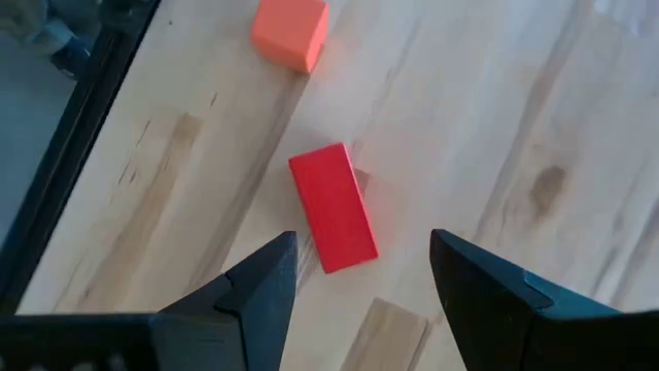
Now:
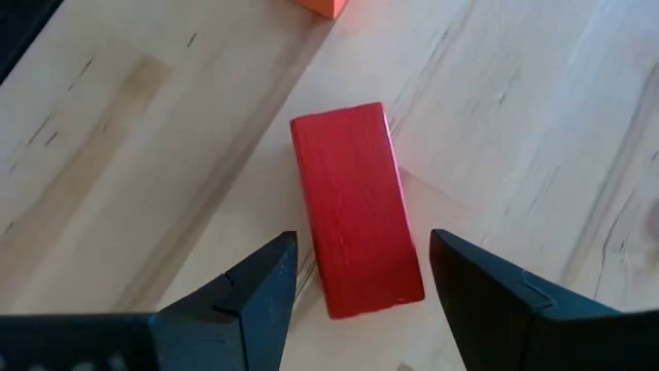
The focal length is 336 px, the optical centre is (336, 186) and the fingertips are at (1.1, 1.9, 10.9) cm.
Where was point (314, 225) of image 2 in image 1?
[310, 222]
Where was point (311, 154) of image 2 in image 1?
[303, 181]
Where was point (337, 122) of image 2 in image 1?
[317, 159]
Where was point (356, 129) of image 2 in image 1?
[329, 163]
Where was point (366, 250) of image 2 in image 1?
[341, 233]
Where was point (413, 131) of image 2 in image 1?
[371, 145]
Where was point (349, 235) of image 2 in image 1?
[331, 226]
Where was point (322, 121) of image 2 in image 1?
[308, 158]
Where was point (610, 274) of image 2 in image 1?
[508, 231]
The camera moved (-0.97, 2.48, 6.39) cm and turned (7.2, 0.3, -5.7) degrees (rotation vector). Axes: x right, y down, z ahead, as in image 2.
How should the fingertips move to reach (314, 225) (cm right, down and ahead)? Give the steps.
In image 1: (310, 222)
Lens distortion: small
Without the rotation = (310, 222) rotated by (-7.2, -0.3, 5.7) degrees = (302, 263)
Disparity in y = 263 - 225 = 38 px
Pixels from centre = 263 - 186 = 77 px
Depth = (focal length * move down - pixels from centre * move ahead) / disparity = (336 * 2.48 - 77 * 6.39) / 38 = (833.28 - 492.03) / 38 = 341.25 / 38 = 9.0 cm
Right of the camera = (x - centre x) * depth / focal length = (314 - 336) * 9.0 / 336 = -0.6 cm
Down from the camera = (y - centre y) * depth / focal length = (225 - 186) * 9.0 / 336 = 1.0 cm
From the fingertips = (right, down, depth) - fingertips = (-0.6, 1.0, 9.0) - (1.1, 1.9, 10.9) = (-1.7, -0.9, -1.9) cm
Between the fingers? maybe
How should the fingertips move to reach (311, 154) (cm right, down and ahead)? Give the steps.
In image 1: (303, 181)
Lens distortion: small
Without the rotation = (303, 181) rotated by (-7.2, -0.3, 5.7) degrees = (300, 220)
Disparity in y = 220 - 154 = 66 px
Pixels from centre = 220 - 186 = 34 px
Depth = (focal length * move down - pixels from centre * move ahead) / disparity = (336 * 2.48 - 34 * 6.39) / 66 = (833.28 - 217.26) / 66 = 616.02 / 66 = 9.3 cm
Right of the camera = (x - centre x) * depth / focal length = (311 - 336) * 9.3 / 336 = -0.7 cm
Down from the camera = (y - centre y) * depth / focal length = (154 - 186) * 9.3 / 336 = -0.9 cm
From the fingertips = (right, down, depth) - fingertips = (-0.7, -0.9, 9.3) - (1.1, 1.9, 10.9) = (-1.8, -2.8, -1.6) cm
Between the fingers? no
